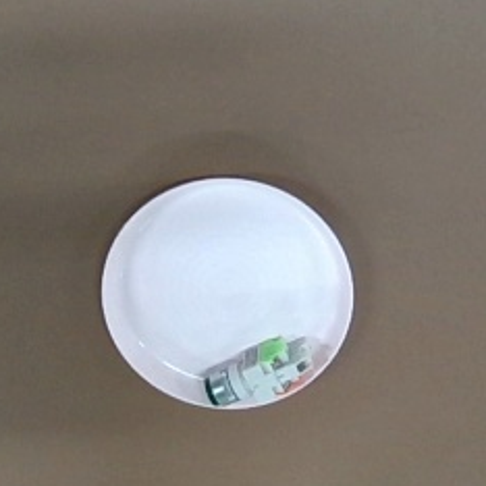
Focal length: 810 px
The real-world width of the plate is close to 18.5 cm.
